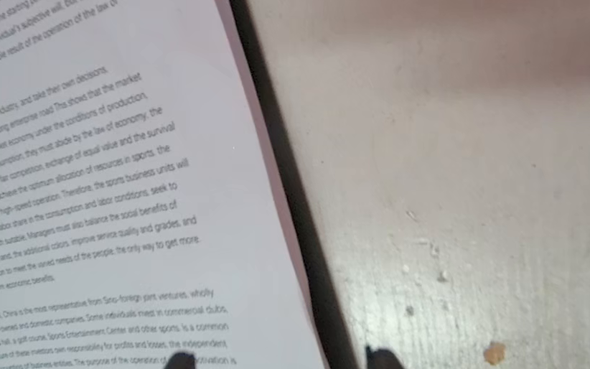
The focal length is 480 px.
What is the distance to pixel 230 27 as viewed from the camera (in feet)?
0.50

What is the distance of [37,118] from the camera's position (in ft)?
0.63

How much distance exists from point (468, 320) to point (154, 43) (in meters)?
0.13

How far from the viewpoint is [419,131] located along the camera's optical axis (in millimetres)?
145

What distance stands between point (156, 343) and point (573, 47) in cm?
18.1

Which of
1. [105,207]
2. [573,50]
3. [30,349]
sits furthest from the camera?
[30,349]

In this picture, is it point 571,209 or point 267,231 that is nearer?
point 571,209

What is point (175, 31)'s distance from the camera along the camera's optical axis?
0.524 ft

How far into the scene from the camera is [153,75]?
0.552 ft

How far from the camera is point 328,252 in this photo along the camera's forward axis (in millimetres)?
170

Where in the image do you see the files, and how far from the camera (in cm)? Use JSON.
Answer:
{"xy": [75, 159], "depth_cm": 19.2}

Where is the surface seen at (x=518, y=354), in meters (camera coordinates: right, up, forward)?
(0.067, -0.046, 0.159)

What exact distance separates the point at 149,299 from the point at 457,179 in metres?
0.13

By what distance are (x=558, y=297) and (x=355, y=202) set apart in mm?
63

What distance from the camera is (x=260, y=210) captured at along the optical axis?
0.17 meters

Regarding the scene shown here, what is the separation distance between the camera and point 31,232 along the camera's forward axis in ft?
0.70

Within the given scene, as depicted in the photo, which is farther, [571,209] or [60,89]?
[60,89]

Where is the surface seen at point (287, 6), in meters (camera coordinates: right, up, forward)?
(-0.003, 0.053, 0.145)
